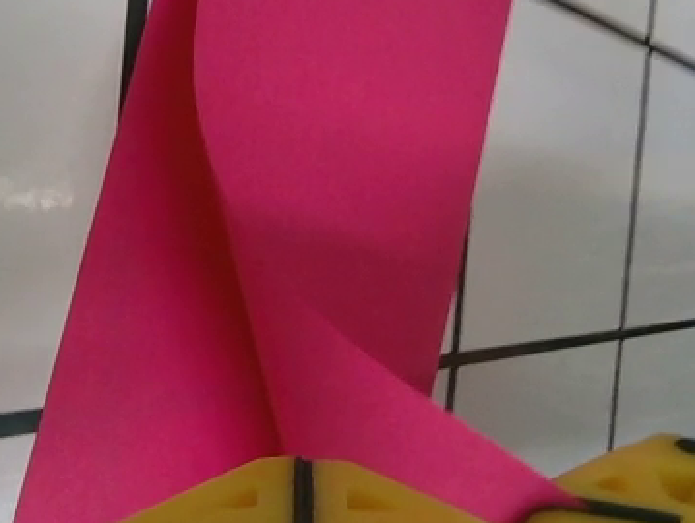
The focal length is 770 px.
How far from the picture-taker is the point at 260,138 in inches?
5.57

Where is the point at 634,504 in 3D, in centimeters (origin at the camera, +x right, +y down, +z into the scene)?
(4.5, 3.8, 12.5)

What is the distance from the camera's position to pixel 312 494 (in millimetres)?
81

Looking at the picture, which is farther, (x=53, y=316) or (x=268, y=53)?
(x=268, y=53)

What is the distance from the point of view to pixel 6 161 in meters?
0.110

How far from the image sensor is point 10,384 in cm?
11.5

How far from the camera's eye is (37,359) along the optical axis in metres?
0.118

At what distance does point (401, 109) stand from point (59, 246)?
0.277 feet

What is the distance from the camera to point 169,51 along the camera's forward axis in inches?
5.02

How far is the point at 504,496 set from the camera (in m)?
0.119

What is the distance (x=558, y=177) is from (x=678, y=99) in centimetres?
9.1

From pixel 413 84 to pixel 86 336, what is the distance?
9.3 cm

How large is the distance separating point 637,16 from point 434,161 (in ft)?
0.398

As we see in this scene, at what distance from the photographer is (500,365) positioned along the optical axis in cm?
21.8

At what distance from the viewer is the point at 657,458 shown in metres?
0.139

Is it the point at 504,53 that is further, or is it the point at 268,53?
the point at 504,53

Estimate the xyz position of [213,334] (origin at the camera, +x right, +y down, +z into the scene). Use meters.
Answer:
(-0.024, 0.013, 0.138)

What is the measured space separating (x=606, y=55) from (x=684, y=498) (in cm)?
15.1

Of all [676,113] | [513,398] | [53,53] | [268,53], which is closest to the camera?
[53,53]

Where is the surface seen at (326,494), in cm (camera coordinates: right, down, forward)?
(-0.2, 2.4, 8.2)

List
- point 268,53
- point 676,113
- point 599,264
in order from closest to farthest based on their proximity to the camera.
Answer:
point 268,53 < point 599,264 < point 676,113

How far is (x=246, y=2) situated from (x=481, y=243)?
0.096 metres

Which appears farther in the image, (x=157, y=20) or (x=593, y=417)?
(x=593, y=417)
